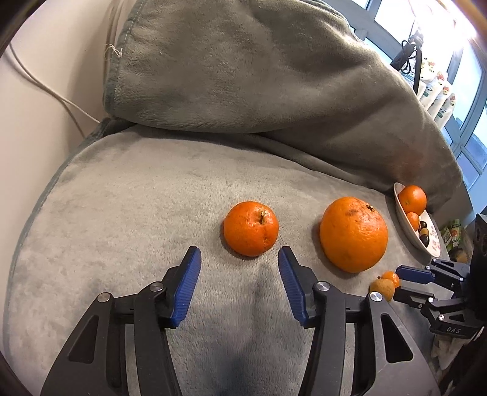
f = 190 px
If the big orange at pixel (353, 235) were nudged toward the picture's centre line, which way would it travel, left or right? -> left
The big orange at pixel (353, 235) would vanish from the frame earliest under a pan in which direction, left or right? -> left
